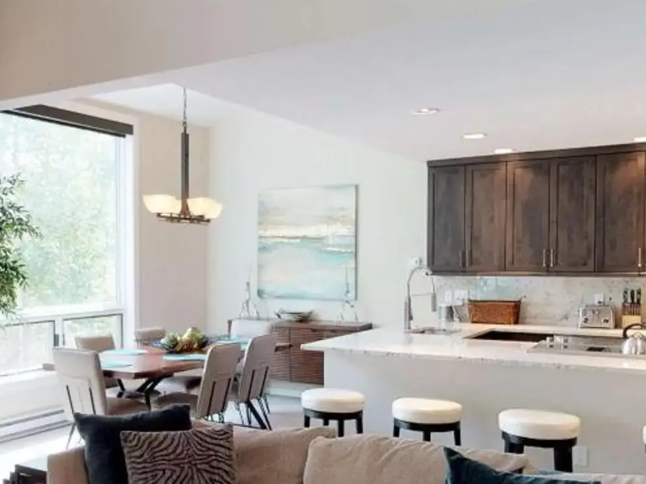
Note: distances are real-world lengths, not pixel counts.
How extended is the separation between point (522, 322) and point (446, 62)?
4.25m

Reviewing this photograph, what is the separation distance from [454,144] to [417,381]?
243 centimetres

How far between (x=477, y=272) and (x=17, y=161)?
4.22m

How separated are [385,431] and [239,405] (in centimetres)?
168

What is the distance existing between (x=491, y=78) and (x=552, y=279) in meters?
3.69

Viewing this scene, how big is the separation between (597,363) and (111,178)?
4978 mm

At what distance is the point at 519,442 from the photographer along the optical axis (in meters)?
4.18

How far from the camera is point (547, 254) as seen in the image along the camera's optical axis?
24.0ft

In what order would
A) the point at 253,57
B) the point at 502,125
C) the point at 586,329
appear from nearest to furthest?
the point at 253,57, the point at 502,125, the point at 586,329

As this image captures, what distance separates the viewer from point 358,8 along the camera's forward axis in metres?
3.34

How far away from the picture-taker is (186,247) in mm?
8657

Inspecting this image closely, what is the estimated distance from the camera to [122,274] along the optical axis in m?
7.85

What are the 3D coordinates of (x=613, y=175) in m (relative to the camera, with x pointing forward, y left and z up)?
(7.10, -2.25, 0.51)

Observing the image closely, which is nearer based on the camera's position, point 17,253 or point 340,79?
point 340,79

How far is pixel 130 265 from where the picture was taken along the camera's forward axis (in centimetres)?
781

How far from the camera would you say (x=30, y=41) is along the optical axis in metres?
4.20

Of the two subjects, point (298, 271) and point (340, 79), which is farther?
point (298, 271)

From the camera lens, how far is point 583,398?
4.60m

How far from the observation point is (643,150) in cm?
700

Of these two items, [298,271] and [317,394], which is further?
[298,271]

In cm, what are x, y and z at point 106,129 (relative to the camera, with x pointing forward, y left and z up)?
(741, 210, 107)

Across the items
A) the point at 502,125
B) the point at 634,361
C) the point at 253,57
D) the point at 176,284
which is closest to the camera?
the point at 253,57

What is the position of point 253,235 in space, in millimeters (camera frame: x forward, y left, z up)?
(8823, 824, 59)
